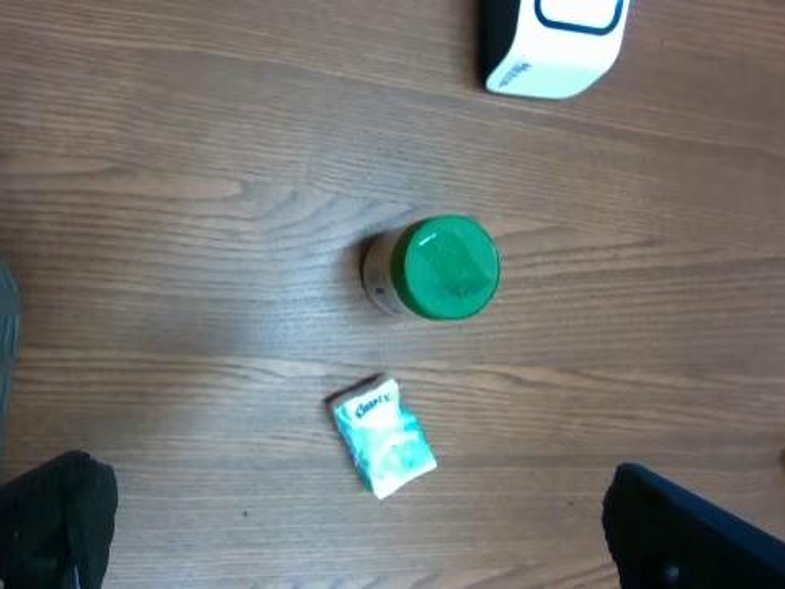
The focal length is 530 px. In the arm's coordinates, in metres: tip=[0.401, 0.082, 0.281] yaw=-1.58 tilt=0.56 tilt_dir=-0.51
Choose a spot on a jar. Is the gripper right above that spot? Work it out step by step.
Jar: pixel (434, 260)
Where the gripper would land: (232, 353)
Offset right in the image ≈ 0.111 m
Offset up in the image ≈ 0.061 m
Image right, in the arm's axes = (cos(yaw), sin(yaw)) = (cos(-1.58), sin(-1.58)) = (-0.009, -1.000)
Image up, in the arm's axes = (-sin(yaw), cos(yaw)) = (1.000, -0.009)
Move = offset right × image right + offset up × image up = 0.111 × (-0.009, -1.000) + 0.061 × (1.000, -0.009) = (0.060, -0.112) m
Goal = tip + move = (0.401, 0.082) + (0.060, -0.112) = (0.461, -0.030) m
Length of the move = √(0.060² + (-0.112)²) = 0.127 m
Lined up (within 0.02 m)? 0.127 ≥ 0.02, so no
